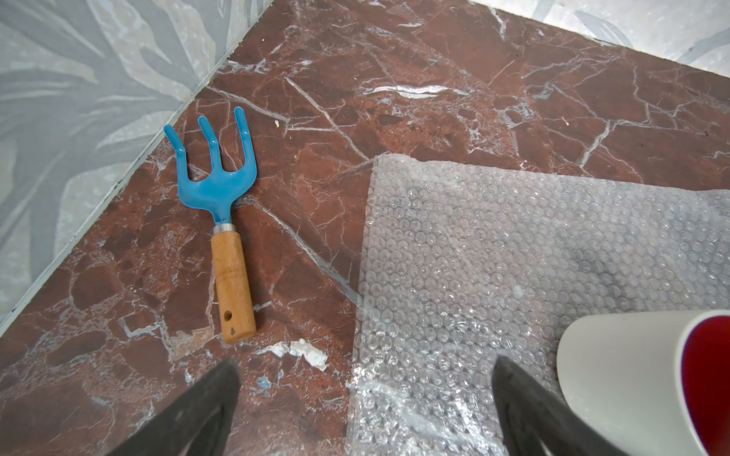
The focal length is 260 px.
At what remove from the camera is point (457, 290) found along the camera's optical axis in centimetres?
22.0

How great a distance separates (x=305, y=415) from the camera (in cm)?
18.4

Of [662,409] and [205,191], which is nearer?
[662,409]

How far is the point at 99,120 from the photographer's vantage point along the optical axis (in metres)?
0.260

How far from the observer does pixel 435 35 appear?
1.093 ft

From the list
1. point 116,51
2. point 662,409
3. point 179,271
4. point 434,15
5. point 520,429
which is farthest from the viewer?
point 434,15

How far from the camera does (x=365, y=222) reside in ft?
0.780

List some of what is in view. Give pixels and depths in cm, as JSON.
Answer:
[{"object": "bubble wrap", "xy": [513, 257], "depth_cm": 23.1}, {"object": "blue hand fork", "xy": [227, 244], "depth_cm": 20.4}]

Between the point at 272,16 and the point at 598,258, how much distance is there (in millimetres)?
451

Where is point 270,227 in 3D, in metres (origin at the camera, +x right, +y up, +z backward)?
(-0.084, 0.000, -0.232)

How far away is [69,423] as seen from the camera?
0.580 feet

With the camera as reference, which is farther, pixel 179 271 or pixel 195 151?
pixel 195 151

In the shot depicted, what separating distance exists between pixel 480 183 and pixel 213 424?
26.2 centimetres

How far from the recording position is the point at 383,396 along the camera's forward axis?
19.0cm

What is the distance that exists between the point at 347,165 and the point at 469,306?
0.166 metres

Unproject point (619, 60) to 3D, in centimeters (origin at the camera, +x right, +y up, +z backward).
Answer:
(33.1, 20.1, -33.0)

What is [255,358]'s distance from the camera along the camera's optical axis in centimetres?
19.5

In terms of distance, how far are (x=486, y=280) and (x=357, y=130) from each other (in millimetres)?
188
